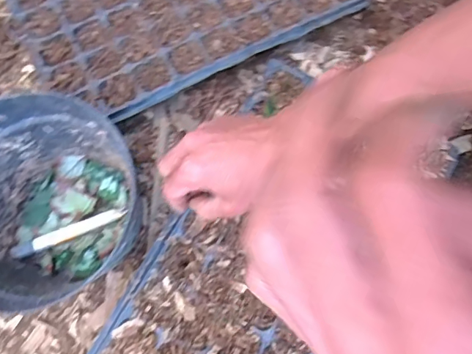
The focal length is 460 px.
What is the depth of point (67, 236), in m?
0.564
